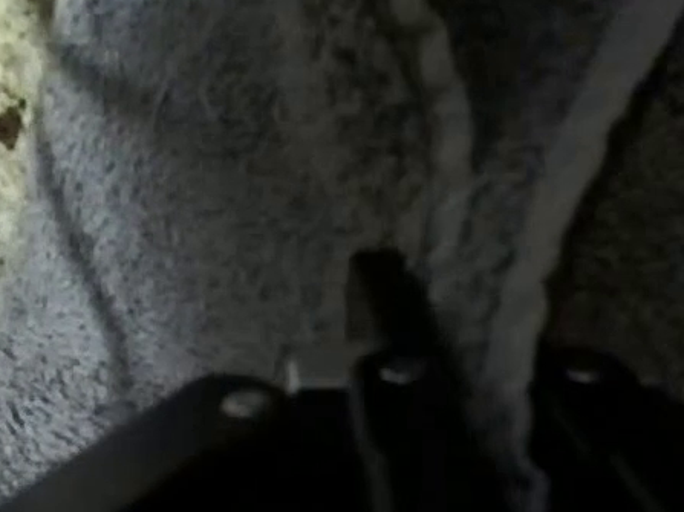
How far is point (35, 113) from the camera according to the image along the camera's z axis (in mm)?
228

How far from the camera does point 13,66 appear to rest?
22.3cm

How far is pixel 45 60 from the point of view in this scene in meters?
0.208

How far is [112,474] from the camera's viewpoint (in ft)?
0.350

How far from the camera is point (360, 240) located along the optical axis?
0.201 meters

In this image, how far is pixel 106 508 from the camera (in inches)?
3.98

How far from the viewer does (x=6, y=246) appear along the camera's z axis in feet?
0.819

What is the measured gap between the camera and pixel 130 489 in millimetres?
104
